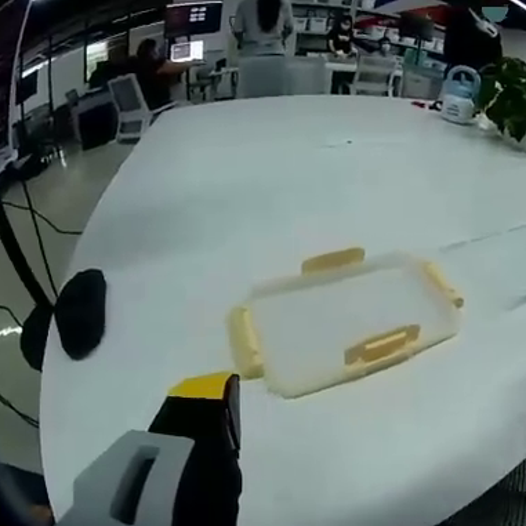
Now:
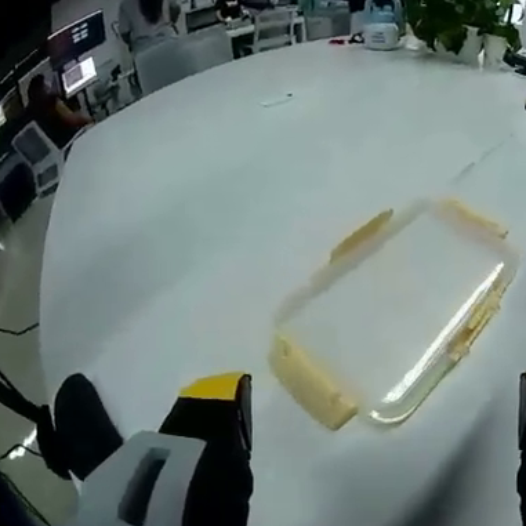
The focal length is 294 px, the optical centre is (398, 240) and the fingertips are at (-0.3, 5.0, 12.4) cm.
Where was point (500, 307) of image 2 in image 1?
[415, 357]
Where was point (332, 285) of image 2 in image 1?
[294, 290]
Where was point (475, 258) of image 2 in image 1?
[419, 313]
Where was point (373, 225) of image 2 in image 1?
[343, 257]
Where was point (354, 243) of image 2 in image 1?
[323, 265]
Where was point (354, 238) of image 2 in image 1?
[322, 260]
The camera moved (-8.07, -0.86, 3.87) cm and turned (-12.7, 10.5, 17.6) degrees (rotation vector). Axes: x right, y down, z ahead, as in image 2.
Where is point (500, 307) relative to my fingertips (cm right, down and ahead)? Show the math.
Match in image 1: (415, 357)
Lens distortion: small
With the camera's turn undone = (415, 357) rotated by (12.7, -10.5, -17.6) degrees = (385, 285)
Disparity in x = 385 - 500 = -115 px
Pixels from centre = 385 - 398 = -13 px
Depth = (focal length · move right - pixels from centre · move ahead) / disparity = (294 · (-8.07) - (-13) · 3.87) / (-115) = (-2372.58 - (-50.31)) / (-115) = -2322.27 / (-115) = 20.2 cm
Right of the camera ≈ 7.5 cm
Down from the camera ≈ 4.9 cm
From the fingertips = (right, down, depth) - fingertips = (7.5, 4.9, 20.2) - (-0.3, 5.0, 12.4) = (7.8, -0.1, 7.8) cm
Between the fingers? no
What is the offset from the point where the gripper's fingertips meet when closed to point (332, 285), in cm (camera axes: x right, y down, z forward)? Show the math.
Match in image 1: (294, 290)
Lens distortion: small
With the camera's turn undone = (294, 290) rotated by (12.7, -10.5, -17.6) degrees = (245, 266)
Disparity in x = 245 - 332 = -87 px
Pixels from centre = 245 - 398 = -153 px
Depth = (focal length · move right - pixels from centre · move ahead) / disparity = (294 · (-8.07) - (-153) · 3.87) / (-87) = (-2372.58 - (-592.11)) / (-87) = -1780.47 / (-87) = 20.5 cm
Right of the camera = (x - centre x) · depth / focal length = (332 - 398) · 20.5 / 294 = -4.6 cm
Down from the camera = (y - centre y) · depth / focal length = (285 - 240) · 20.5 / 294 = 3.1 cm
From the fingertips = (right, down, depth) - fingertips = (-4.6, 3.1, 20.5) - (-0.3, 5.0, 12.4) = (-4.3, -1.9, 8.1) cm
Between the fingers? no
